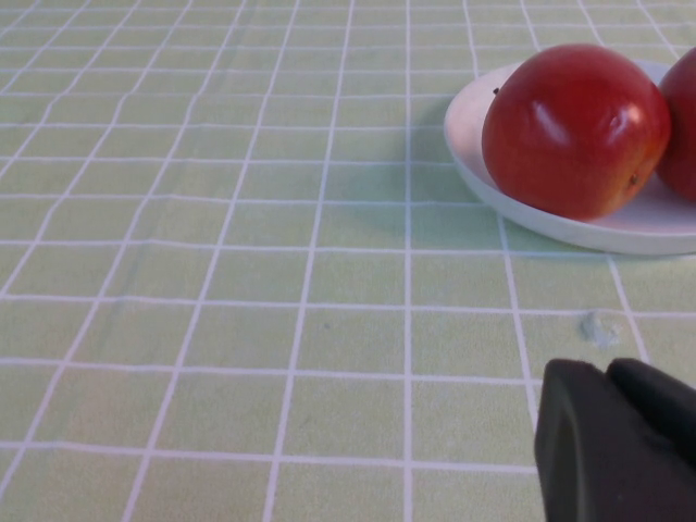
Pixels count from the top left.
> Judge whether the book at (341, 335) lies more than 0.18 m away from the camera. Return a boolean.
not visible
